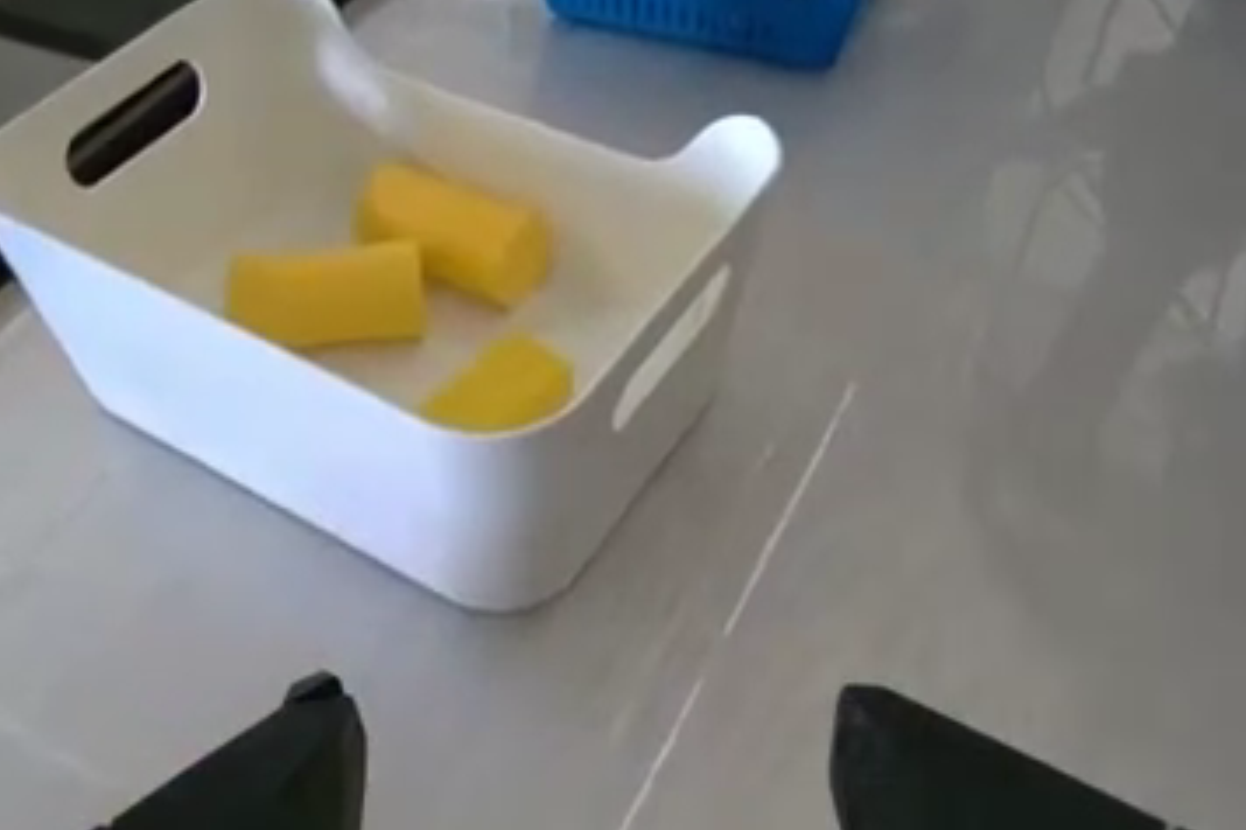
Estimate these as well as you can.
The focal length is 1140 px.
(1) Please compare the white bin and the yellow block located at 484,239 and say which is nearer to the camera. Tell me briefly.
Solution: The white bin, I think.
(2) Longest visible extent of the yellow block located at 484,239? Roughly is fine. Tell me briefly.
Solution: around 7 centimeters
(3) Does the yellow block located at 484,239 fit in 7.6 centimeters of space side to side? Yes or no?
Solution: Yes
